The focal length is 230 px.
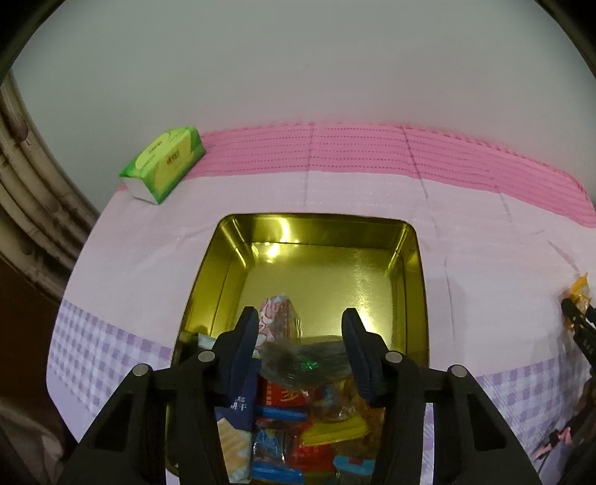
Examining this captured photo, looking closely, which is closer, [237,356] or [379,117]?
[237,356]

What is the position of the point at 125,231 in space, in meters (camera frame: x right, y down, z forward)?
(-0.281, -0.034, 0.296)

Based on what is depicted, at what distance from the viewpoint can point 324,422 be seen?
12.2cm

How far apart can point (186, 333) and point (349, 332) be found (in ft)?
0.43

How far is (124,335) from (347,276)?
26.4 centimetres

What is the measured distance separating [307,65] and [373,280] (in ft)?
1.11

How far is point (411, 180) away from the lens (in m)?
0.27

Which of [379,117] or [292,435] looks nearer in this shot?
[292,435]

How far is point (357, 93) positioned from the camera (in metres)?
0.31

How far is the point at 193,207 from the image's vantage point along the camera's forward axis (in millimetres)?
296

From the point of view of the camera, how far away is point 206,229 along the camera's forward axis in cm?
26.9

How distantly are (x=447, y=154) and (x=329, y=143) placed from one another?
0.20 m

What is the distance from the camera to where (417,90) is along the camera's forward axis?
0.27 metres

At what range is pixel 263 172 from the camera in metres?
0.31

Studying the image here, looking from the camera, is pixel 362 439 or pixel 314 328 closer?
pixel 362 439

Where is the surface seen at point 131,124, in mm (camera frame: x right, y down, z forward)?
(-403, -310, 377)

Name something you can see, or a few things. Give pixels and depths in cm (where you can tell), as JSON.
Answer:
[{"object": "grey speckled packet", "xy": [306, 360]}, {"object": "open gold tin", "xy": [324, 224], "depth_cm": 20.2}, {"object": "pink-and-white wrapped snack", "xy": [279, 317], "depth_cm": 16.3}, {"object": "green tissue pack", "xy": [164, 164], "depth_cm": 29.5}, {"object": "yellow packet", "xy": [579, 287]}]

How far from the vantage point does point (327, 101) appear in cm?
33.2
